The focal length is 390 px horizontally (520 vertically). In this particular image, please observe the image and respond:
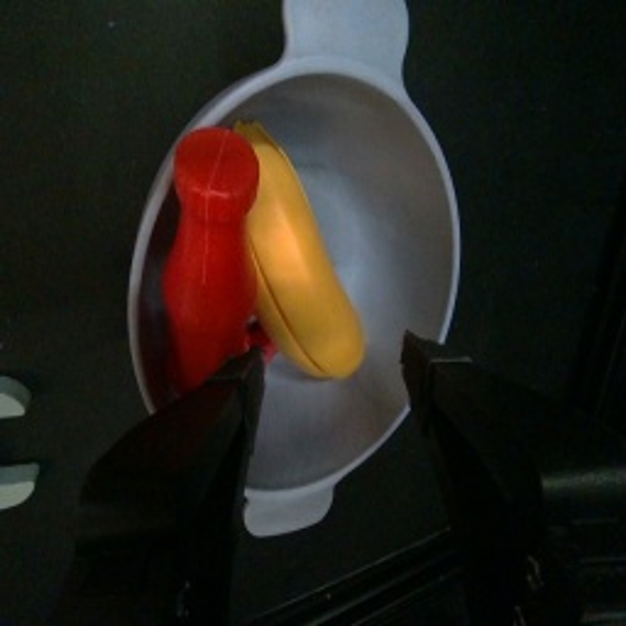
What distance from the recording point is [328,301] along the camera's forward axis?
0.149 meters

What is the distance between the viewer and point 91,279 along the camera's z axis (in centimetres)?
15.2

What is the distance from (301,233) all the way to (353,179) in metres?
0.043

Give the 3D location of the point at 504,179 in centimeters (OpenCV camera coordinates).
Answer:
(10.9, -5.7, 21.9)

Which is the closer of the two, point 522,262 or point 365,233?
point 365,233

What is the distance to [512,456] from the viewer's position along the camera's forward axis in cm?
7.8

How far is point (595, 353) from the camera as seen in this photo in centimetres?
29.7

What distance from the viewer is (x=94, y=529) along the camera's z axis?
0.070m

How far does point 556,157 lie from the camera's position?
0.753 ft

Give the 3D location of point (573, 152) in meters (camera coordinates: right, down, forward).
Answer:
(0.159, -0.073, 0.234)

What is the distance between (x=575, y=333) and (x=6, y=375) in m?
0.351

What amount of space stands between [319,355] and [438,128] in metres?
0.110

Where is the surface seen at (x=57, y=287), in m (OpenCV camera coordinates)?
(-0.100, -0.007, 0.148)

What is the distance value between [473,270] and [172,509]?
206mm

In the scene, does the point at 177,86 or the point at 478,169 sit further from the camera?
the point at 478,169

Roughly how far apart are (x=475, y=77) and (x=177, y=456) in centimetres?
19.2

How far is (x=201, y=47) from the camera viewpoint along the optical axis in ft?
0.468

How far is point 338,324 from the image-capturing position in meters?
0.153

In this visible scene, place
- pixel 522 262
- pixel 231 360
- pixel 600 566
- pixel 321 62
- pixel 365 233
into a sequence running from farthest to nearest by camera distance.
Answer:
1. pixel 522 262
2. pixel 365 233
3. pixel 231 360
4. pixel 321 62
5. pixel 600 566

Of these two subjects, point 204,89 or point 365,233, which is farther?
point 365,233

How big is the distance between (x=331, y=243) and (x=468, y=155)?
0.086 meters

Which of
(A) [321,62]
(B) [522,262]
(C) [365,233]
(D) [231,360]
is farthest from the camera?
(B) [522,262]

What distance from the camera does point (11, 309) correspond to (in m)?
0.144
